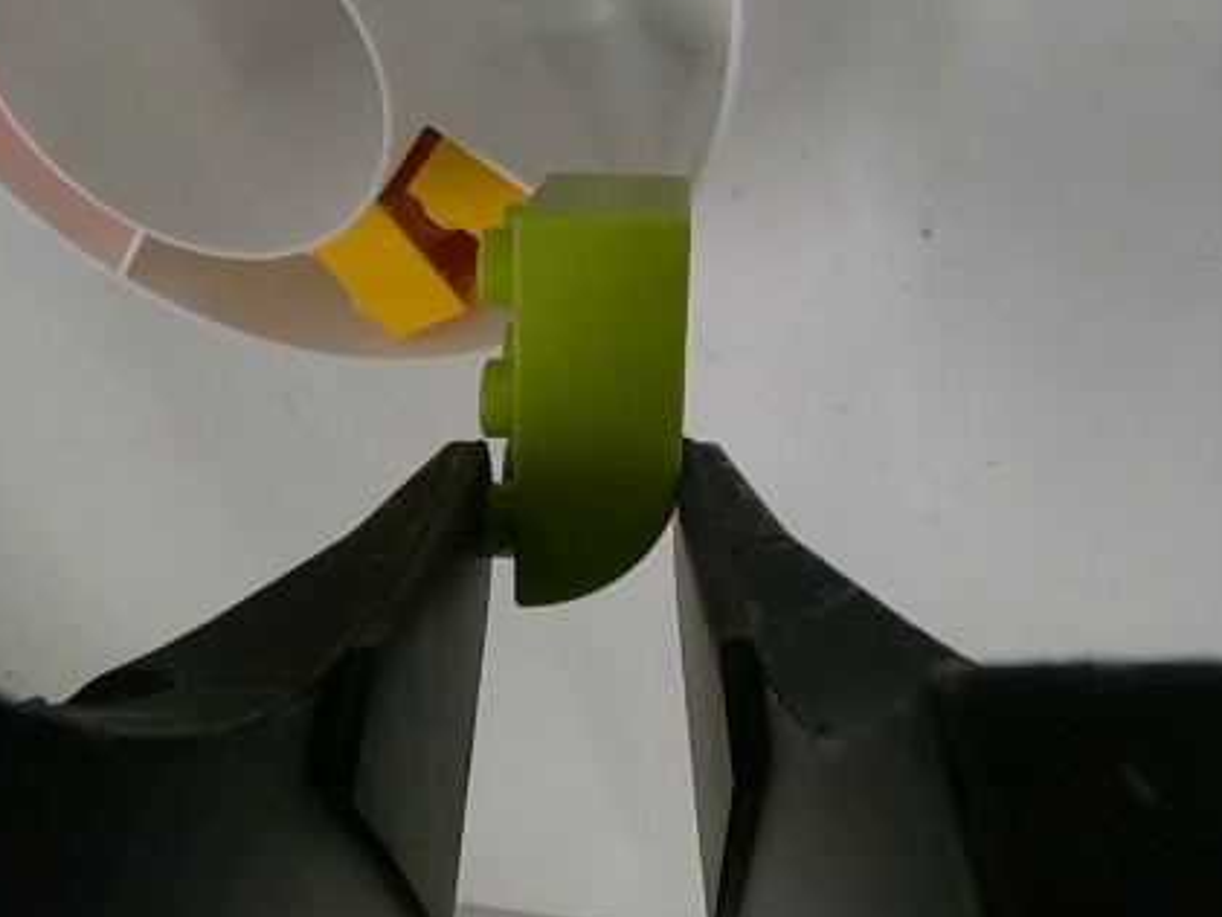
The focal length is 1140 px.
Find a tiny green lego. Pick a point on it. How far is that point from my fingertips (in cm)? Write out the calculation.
Where the fingertips would meet: at (579, 462), depth: about 14.9 cm
Tiny green lego: at (587, 262), depth: about 11.9 cm
Forward = object depth - fingertip depth = 11.9 - 14.9 = -3.0 cm
Right of the fingertips: about 0.2 cm
Down from the fingertips: about -2.4 cm
Total distance = sqrt(forward^2 + right^2 + down^2) = sqrt((-3.0)^2 + 0.2^2 + (-2.4)^2) = 3.8 cm
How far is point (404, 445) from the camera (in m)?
0.381
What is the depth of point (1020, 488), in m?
0.336
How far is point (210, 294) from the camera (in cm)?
22.1
